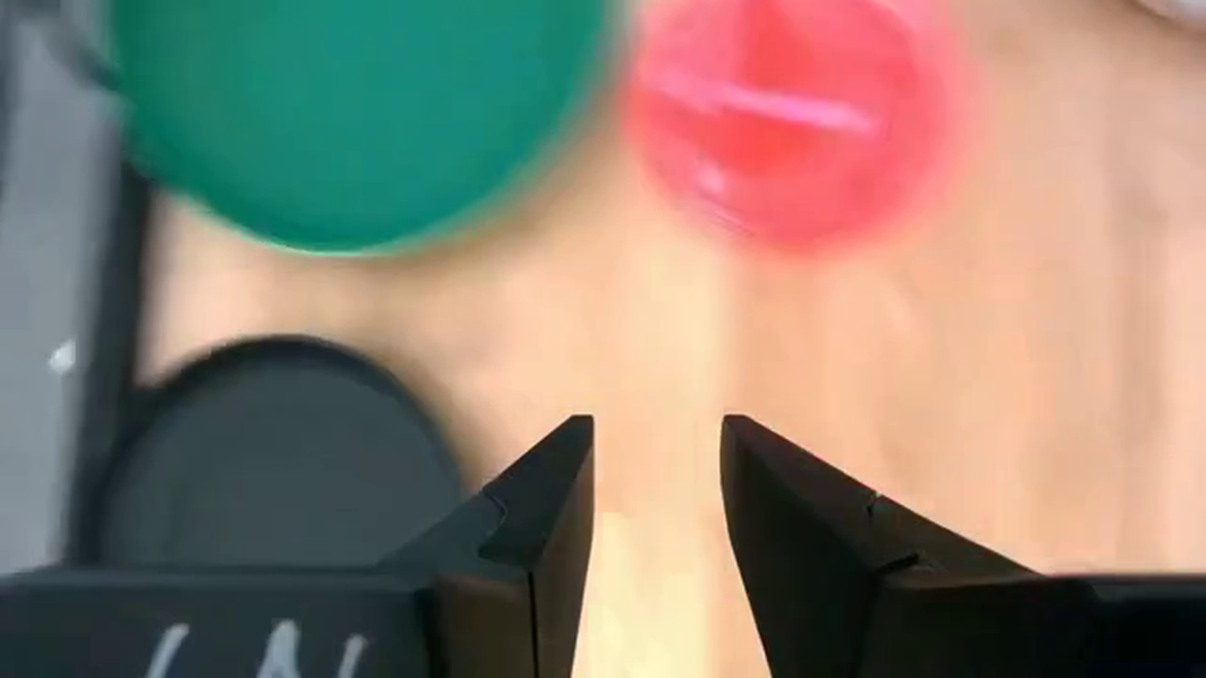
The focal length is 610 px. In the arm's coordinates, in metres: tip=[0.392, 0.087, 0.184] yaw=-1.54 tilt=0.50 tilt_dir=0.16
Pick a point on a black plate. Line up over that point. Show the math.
Black plate: at (264, 452)
Going straight down, the gripper lands at: (658, 441)
Gap right in the image: about -0.199 m
Gap up in the image: about -0.006 m
Image right, in the arm's axes = (cos(yaw), sin(yaw)) = (cos(-1.54), sin(-1.54)) = (0.031, -1.000)
Image up, in the arm's axes = (-sin(yaw), cos(yaw)) = (1.000, 0.031)
Move = gap right * image right + gap up * image up = -0.199 * (0.031, -1.000) + (-0.006) * (1.000, 0.031) = (-0.012, 0.199) m
Goal = tip + move = (0.392, 0.087) + (-0.012, 0.199) = (0.380, 0.286) m
Distance to move = sqrt((-0.012)^2 + 0.199^2) = 0.199 m
Lined up before the move (within 0.02 m)? 0.199 >= 0.02, so no
